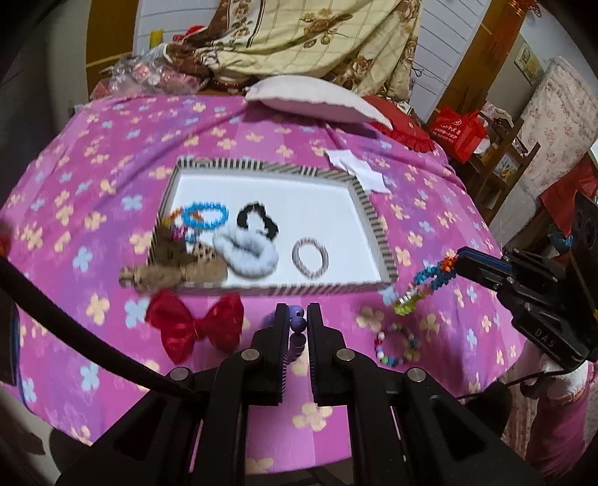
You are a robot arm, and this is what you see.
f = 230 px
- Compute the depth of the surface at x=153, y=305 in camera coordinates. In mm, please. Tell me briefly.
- Estimated at 199 mm.
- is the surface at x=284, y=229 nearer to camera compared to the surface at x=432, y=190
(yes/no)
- Yes.
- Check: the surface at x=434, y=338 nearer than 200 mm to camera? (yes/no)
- No.
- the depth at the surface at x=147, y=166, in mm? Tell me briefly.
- About 343 mm from the camera.
